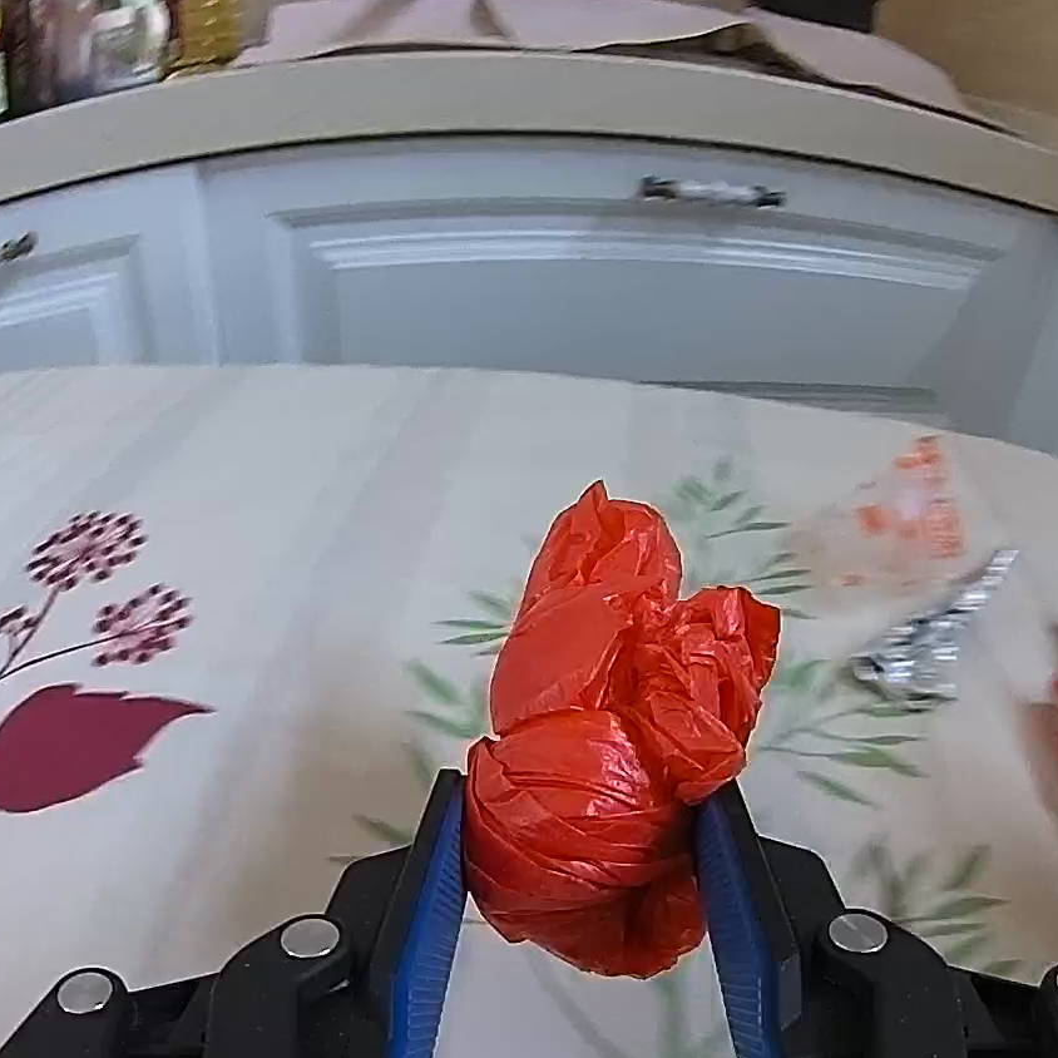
Width across the red plastic bag at x=622, y=700, please.
Around 3.9 centimetres across.
